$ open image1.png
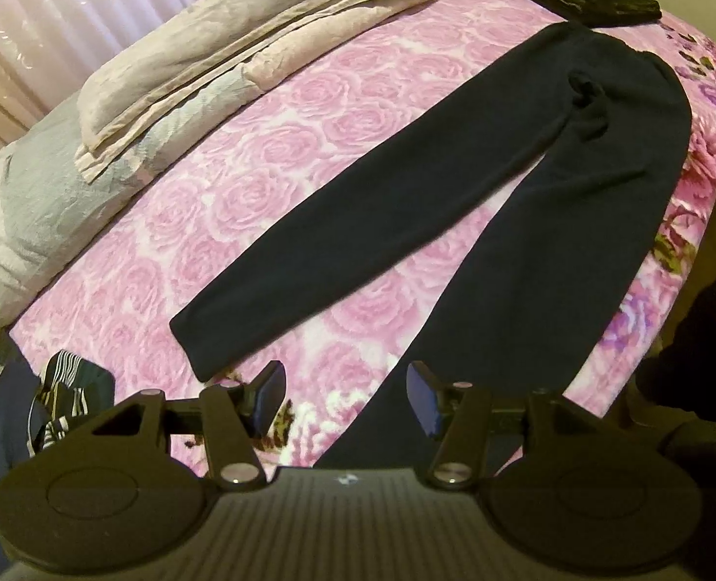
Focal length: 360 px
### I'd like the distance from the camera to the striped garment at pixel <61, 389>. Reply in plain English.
38.9 cm, roughly.

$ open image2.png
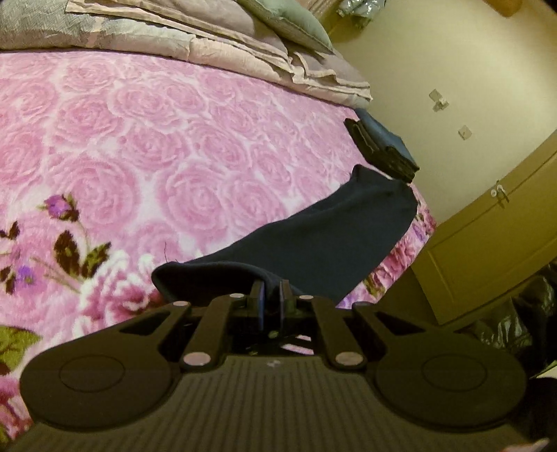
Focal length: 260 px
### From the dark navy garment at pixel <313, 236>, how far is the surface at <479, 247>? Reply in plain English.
About 186.7 cm, straight-line.

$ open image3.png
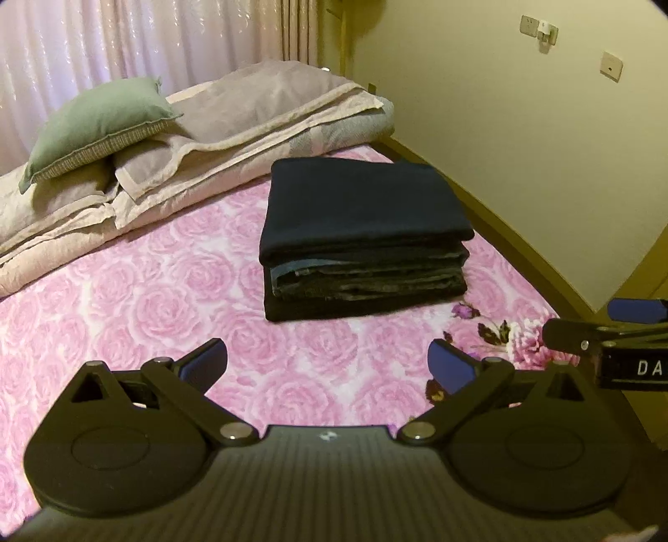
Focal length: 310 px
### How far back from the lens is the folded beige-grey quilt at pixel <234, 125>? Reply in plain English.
Depth: 62.8 cm.

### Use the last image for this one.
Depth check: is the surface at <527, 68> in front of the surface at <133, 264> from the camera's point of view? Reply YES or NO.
NO.

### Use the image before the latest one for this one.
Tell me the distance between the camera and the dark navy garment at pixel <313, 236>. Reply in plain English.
Roughly 44.3 cm.

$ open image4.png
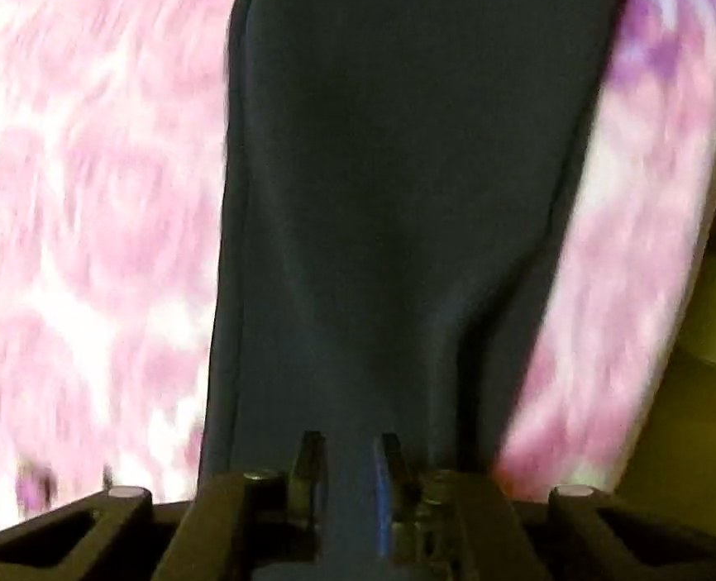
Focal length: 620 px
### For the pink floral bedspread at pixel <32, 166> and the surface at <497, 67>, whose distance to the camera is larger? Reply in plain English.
It would be the pink floral bedspread at pixel <32, 166>.

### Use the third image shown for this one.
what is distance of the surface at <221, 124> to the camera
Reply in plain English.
About 61.9 cm from the camera.

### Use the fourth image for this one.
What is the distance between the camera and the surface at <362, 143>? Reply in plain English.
About 25.2 cm.

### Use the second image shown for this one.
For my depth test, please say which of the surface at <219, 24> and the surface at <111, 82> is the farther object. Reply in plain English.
The surface at <219, 24>, by depth.

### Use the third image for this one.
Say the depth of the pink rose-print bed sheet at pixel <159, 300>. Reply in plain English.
The pink rose-print bed sheet at pixel <159, 300> sits about 49.0 cm away.

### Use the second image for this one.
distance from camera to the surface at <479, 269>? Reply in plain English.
The depth is 156.1 cm.

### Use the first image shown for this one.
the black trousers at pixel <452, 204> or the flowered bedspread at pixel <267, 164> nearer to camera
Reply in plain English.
The black trousers sit closer.

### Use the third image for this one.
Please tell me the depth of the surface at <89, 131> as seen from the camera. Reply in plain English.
Its depth is about 44.0 cm.

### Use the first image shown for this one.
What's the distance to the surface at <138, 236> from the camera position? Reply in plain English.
Around 54.3 cm.

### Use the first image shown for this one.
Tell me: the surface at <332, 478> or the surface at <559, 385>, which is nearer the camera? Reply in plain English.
The surface at <332, 478> sits closer.

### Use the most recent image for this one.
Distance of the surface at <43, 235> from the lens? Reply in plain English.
34.1 cm or so.

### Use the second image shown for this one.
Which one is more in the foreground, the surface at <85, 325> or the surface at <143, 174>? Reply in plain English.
The surface at <85, 325> is closest.

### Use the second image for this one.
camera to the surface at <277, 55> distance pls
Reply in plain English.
It's roughly 73.1 cm from the lens.

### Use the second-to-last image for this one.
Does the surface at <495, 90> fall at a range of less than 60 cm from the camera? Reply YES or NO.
NO.

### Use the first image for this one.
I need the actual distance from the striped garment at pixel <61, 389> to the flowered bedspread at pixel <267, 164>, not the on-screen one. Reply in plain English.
About 47.2 cm.

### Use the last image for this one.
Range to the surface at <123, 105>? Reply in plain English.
About 32.3 cm.

